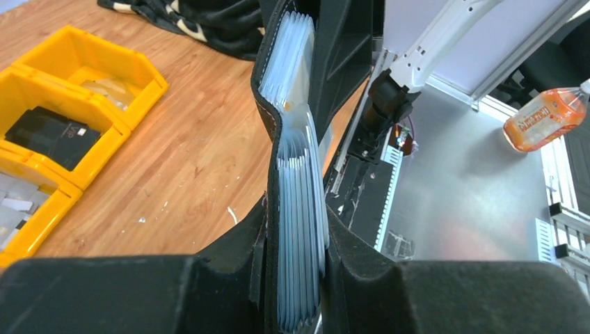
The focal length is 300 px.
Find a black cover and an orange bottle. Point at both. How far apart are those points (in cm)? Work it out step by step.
Black cover: at (222, 22), depth ~ 63.3 cm
Orange bottle: at (554, 113), depth ~ 67.2 cm
Difference across the image ~ 76.3 cm
Depth difference = 67.2 - 63.3 = 3.9 cm
Straight-line distance = sqrt(difference across the image**2 + depth difference**2) = sqrt(76.3**2 + 3.9**2) = 76.4 cm
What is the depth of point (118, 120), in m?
0.473
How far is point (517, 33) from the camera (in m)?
0.697
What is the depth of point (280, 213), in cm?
9.3
